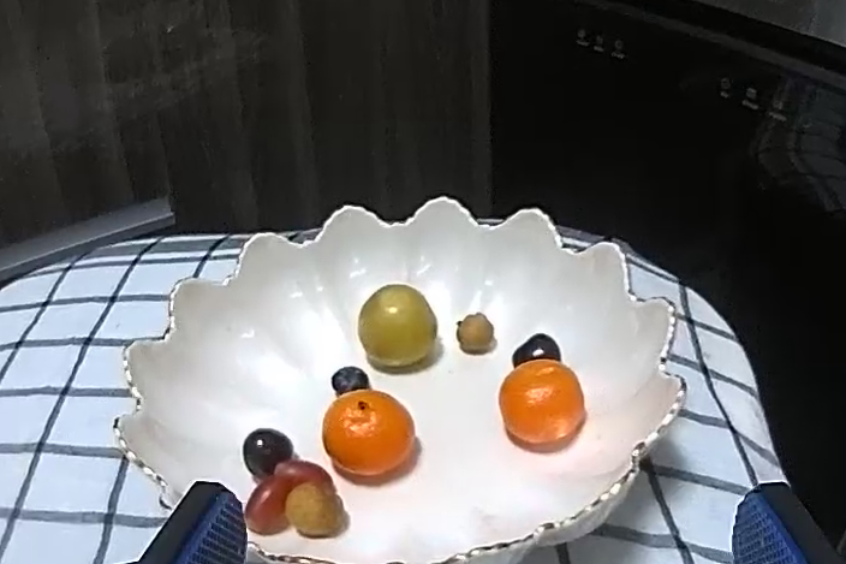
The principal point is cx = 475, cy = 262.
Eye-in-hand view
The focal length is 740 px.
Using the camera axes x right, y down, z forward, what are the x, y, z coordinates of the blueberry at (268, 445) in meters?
-0.112, 0.083, 0.363
